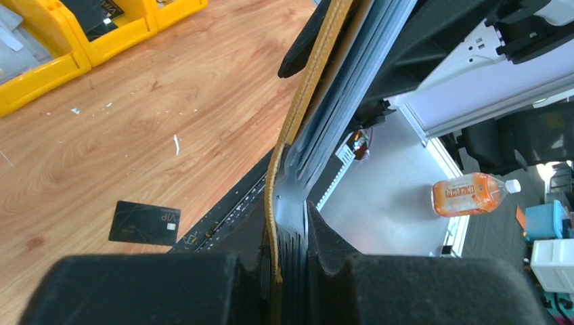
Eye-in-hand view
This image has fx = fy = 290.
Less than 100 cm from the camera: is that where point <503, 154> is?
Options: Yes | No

No

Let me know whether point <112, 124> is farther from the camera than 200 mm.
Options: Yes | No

Yes

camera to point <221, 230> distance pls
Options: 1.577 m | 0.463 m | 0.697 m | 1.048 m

0.463 m

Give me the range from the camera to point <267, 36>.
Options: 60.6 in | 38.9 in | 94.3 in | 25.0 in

25.0 in

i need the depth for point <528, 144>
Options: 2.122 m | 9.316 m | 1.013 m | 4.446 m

2.122 m

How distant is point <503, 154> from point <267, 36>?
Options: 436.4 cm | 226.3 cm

226.3 cm

